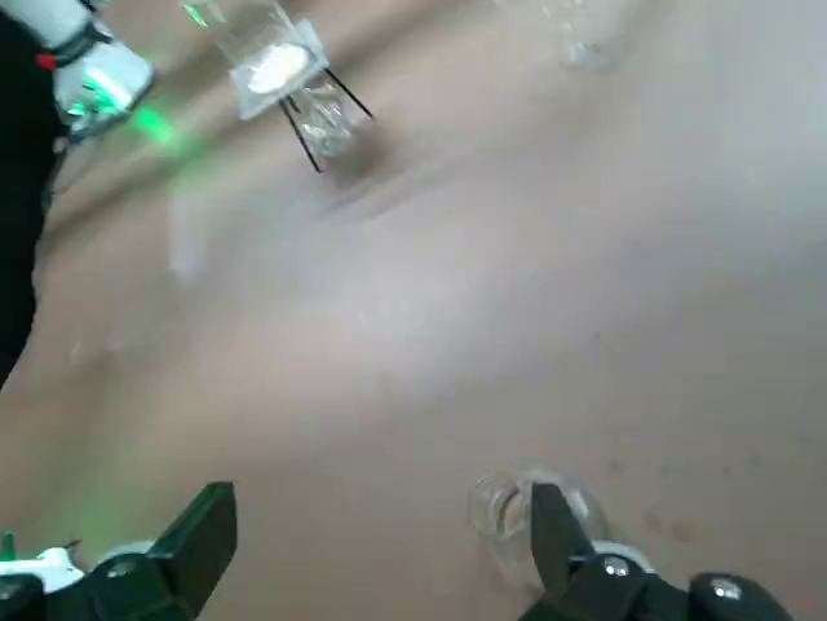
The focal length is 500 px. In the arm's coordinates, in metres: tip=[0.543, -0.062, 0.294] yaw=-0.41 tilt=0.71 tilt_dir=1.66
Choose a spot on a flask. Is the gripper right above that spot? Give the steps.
Flask: pixel (512, 507)
Going straight down, the gripper lands at: (547, 544)
Error right in the image ≈ -0.025 m
Error up in the image ≈ 0.028 m
Image right, in the arm's axes = (cos(yaw), sin(yaw)) = (cos(-0.41), sin(-0.41)) = (0.917, -0.399)
Image up, in the arm's axes = (-sin(yaw), cos(yaw)) = (0.399, 0.917)
Move = error right × image right + error up × image up = -0.025 × (0.917, -0.399) + 0.028 × (0.399, 0.917) = (-0.012, 0.036) m
Goal = tip + move = (0.543, -0.062) + (-0.012, 0.036) = (0.531, -0.026) m
Distance to move = √((-0.012)² + 0.036²) = 0.038 m
Lined up (within 0.02 m)? 0.038 ≥ 0.02, so no
